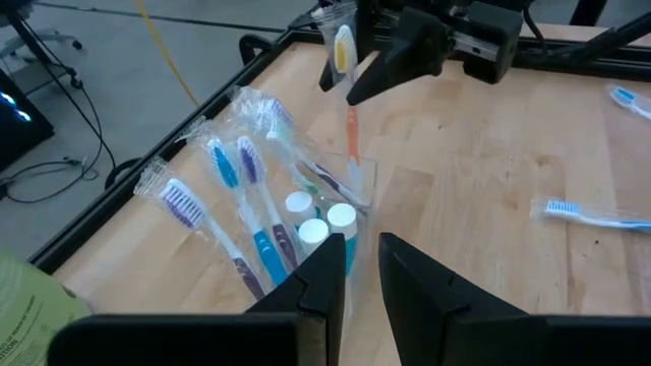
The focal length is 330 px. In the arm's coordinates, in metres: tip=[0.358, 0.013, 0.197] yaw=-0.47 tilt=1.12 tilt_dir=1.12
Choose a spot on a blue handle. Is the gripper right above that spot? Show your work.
Blue handle: at (270, 257)
Going straight down, the gripper lands: below the picture
Gap right in the picture: about -0.053 m
Gap up in the picture: about 0.056 m
Picture right, in the arm's axes = (cos(yaw), sin(yaw)) = (cos(-0.47), sin(-0.47)) = (0.892, -0.453)
Picture up, in the arm's axes = (-sin(yaw), cos(yaw)) = (0.453, 0.892)
Move = gap right * picture right + gap up * picture up = -0.053 * (0.892, -0.453) + 0.056 * (0.453, 0.892) = (-0.022, 0.074) m
Target = tip + move = (0.358, 0.013) + (-0.022, 0.074) = (0.336, 0.087) m
Distance to move = sqrt((-0.022)^2 + 0.074^2) = 0.077 m
Lined up (within 0.02 m)? 0.077 >= 0.02, so no
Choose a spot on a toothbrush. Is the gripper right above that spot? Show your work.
Toothbrush: at (254, 164)
Going straight down, the gripper lands: below the picture
Gap right in the picture: about -0.056 m
Gap up in the picture: about 0.087 m
Picture right, in the arm's axes = (cos(yaw), sin(yaw)) = (cos(-0.47), sin(-0.47)) = (0.892, -0.453)
Picture up, in the arm's axes = (-sin(yaw), cos(yaw)) = (0.453, 0.892)
Move = gap right * picture right + gap up * picture up = -0.056 * (0.892, -0.453) + 0.087 * (0.453, 0.892) = (-0.011, 0.103) m
Target = tip + move = (0.358, 0.013) + (-0.011, 0.103) = (0.347, 0.116) m
Distance to move = sqrt((-0.011)^2 + 0.103^2) = 0.104 m
Lined up (within 0.02 m)? 0.104 >= 0.02, so no
